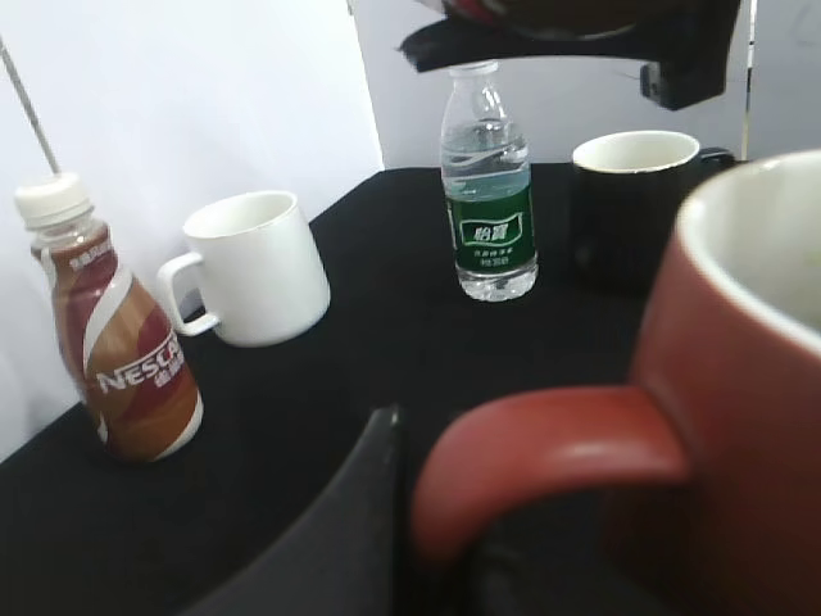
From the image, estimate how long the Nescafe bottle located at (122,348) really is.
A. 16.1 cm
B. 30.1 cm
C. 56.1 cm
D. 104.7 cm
A.
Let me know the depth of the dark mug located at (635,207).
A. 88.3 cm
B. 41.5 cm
B.
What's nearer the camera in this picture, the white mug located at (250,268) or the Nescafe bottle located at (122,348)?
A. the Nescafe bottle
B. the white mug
A.
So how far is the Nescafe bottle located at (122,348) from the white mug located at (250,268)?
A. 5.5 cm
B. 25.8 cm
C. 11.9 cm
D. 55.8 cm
C.
